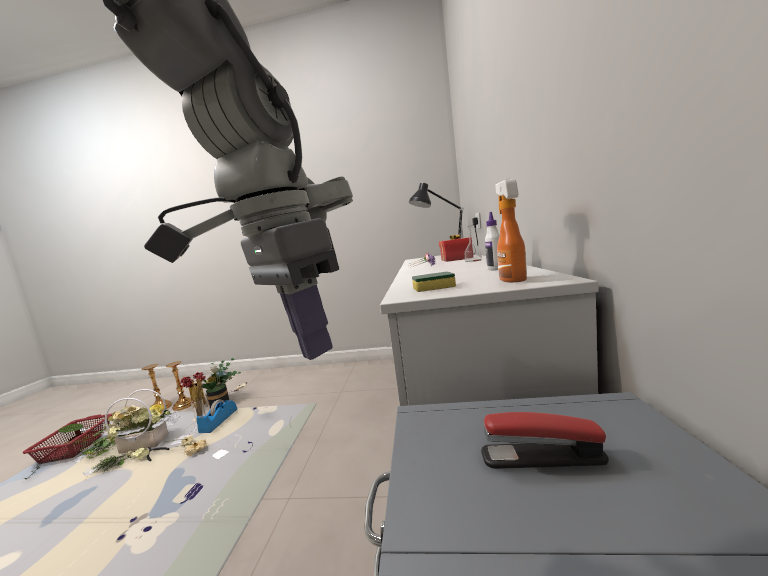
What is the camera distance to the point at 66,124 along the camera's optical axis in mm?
2340

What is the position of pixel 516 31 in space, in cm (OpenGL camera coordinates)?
(37.8, 73.2, -81.7)

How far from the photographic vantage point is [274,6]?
6.357 feet

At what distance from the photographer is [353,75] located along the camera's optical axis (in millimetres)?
2042

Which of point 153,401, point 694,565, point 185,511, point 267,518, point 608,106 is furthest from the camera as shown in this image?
point 153,401

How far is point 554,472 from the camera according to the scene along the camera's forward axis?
1.146 ft

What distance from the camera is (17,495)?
4.357 feet

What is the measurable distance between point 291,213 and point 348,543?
43.41 inches

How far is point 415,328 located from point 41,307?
3.843 m

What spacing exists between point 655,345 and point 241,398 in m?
2.212

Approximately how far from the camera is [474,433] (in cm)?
43.6

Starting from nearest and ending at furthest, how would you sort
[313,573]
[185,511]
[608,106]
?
[608,106], [313,573], [185,511]

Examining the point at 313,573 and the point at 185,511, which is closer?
the point at 313,573

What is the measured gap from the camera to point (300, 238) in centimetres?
24.0

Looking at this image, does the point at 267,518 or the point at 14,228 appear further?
the point at 14,228

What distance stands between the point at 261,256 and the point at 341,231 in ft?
6.639

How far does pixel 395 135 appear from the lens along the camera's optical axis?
2.076 metres

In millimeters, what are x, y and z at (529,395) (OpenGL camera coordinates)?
(305, -225, -599)

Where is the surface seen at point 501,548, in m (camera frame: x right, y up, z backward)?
(0.113, -0.249, -0.274)

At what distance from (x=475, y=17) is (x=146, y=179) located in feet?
8.539

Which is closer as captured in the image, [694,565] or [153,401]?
[694,565]

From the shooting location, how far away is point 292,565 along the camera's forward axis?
0.872 meters

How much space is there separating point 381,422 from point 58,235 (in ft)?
10.622
